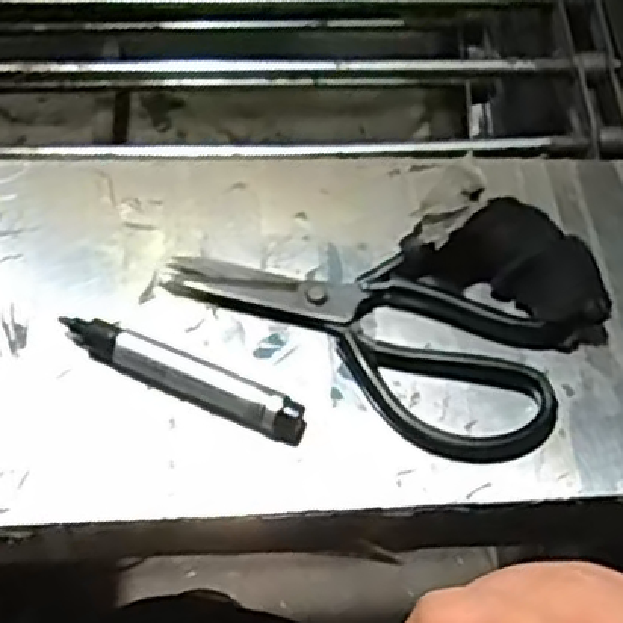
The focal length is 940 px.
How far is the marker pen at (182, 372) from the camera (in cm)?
44.1
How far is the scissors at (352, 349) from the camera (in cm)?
46.4
